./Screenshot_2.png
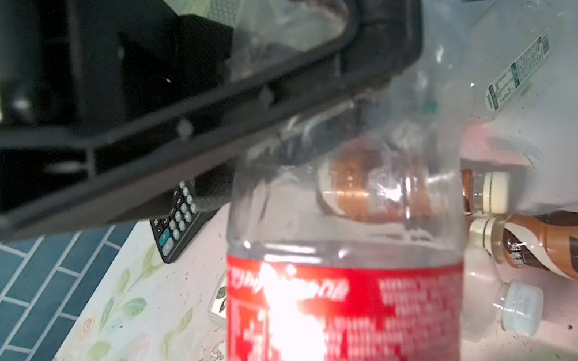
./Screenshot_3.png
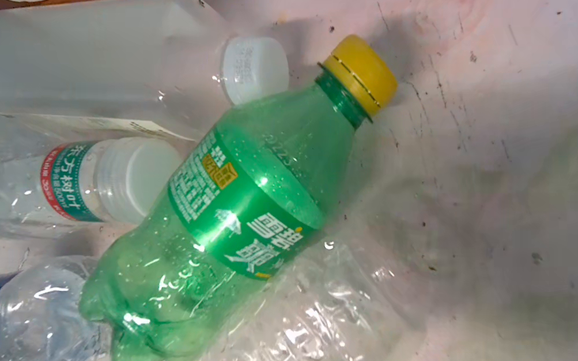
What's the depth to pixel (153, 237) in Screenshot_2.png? ~62.7 centimeters
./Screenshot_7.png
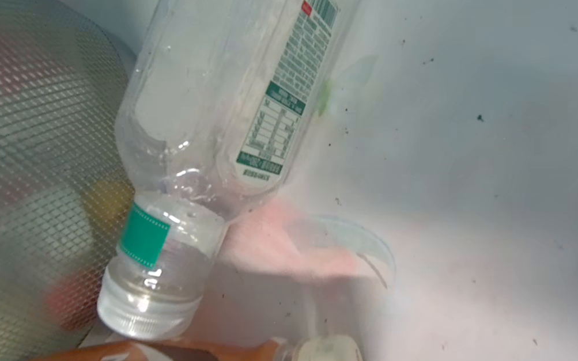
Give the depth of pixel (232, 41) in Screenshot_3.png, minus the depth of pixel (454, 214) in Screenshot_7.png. 3.7 centimeters
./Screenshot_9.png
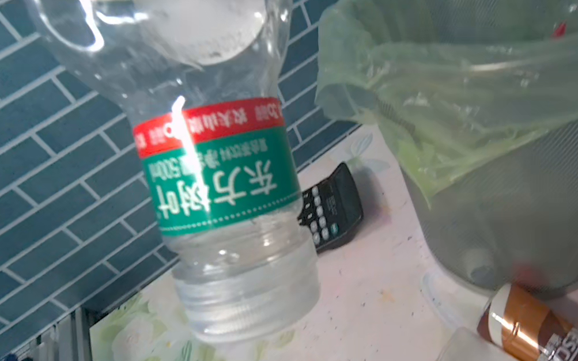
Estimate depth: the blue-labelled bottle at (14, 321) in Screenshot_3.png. ~20.1 centimeters
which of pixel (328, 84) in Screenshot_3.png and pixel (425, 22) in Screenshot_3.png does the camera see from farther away pixel (425, 22) in Screenshot_3.png
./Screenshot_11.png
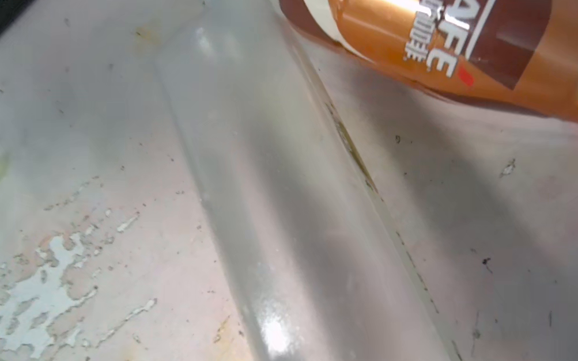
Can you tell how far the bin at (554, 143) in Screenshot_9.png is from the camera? ~23.6 centimeters
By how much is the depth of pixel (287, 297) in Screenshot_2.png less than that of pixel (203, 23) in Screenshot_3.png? 10.7 centimeters
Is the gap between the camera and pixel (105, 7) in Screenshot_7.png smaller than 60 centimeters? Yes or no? yes
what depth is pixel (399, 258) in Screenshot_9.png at ~48.4 centimeters
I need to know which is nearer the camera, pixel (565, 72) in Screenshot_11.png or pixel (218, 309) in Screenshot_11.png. pixel (565, 72) in Screenshot_11.png
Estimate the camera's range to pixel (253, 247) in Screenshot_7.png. ~19.3 centimeters
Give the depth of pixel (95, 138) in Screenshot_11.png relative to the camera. ~25.4 centimeters
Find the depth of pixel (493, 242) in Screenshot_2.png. ~26.6 centimeters
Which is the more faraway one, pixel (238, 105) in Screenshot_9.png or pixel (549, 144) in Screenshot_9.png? pixel (549, 144) in Screenshot_9.png
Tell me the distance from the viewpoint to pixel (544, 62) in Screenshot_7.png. ~13.6 centimeters
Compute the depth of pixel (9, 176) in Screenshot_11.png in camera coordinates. ~28.0 centimeters
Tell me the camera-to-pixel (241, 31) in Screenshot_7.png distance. ~15.2 centimeters
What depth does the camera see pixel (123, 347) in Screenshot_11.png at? ~21.0 centimeters
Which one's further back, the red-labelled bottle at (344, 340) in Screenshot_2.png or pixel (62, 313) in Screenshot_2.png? pixel (62, 313) in Screenshot_2.png
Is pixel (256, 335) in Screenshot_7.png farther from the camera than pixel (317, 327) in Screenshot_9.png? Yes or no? no
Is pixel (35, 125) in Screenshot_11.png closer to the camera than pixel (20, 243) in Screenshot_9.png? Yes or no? yes
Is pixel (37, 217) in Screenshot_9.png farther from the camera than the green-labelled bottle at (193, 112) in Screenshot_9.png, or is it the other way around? pixel (37, 217) in Screenshot_9.png
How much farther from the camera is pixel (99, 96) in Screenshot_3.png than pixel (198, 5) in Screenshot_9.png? 11.3 centimeters
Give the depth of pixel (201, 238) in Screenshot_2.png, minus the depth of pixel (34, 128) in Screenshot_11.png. 26.5 centimeters
